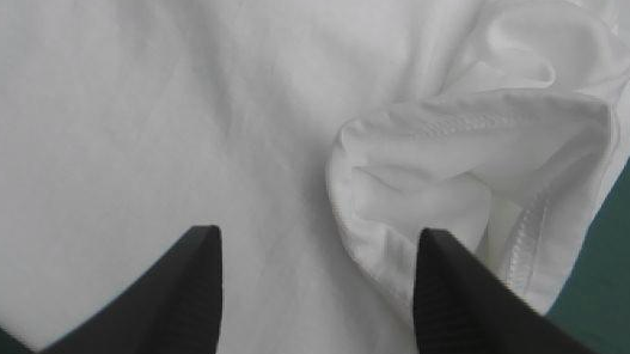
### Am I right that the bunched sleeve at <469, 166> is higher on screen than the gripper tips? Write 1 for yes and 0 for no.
1.

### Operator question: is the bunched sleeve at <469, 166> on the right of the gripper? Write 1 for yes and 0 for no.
1

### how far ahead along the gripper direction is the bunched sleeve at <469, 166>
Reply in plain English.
The fingertips would come level with the bunched sleeve at <469, 166> after a forward move of 10.2 cm.

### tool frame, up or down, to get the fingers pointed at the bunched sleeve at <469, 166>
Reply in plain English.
In the tool frame, pointing straight at the bunched sleeve at <469, 166> requires the gripper to move down.

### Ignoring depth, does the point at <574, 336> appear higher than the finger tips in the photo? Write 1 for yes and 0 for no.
0.

